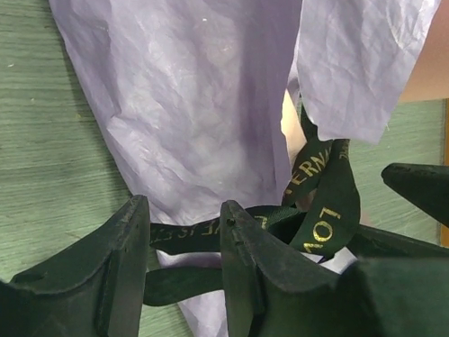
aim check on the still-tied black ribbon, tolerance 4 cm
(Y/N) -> N
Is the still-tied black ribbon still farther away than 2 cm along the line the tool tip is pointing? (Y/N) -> N
